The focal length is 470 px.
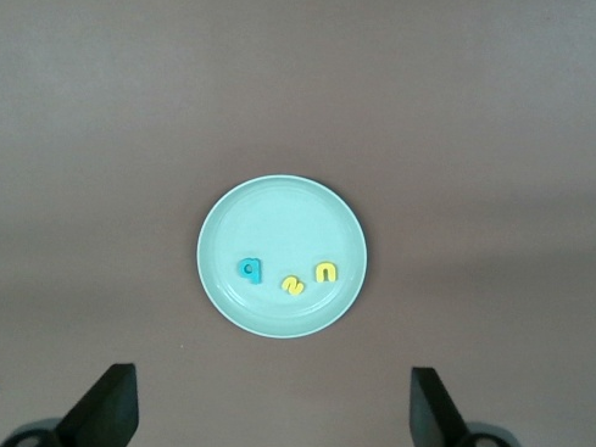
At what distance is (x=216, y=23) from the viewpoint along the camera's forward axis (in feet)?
1.699

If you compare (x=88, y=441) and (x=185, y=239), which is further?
(x=185, y=239)

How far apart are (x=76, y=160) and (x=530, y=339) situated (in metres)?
0.594

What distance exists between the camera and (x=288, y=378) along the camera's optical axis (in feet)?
2.008

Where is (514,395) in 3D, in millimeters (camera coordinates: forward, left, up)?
(597, -276, -219)

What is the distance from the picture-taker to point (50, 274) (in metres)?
0.595

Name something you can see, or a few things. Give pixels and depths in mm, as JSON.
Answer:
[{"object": "green plate", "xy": [271, 218], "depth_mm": 560}]

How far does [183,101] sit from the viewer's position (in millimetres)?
539

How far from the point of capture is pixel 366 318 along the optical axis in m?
0.587

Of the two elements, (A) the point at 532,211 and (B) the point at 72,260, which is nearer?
(A) the point at 532,211

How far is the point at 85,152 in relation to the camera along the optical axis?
0.558 m

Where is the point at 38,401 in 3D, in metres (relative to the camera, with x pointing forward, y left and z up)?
(0.635, 0.343, -0.235)

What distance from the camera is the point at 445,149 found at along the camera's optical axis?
1.752 ft

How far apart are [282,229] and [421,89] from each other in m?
0.226

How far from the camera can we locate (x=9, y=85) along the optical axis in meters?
0.544

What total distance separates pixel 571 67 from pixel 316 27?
28.6cm
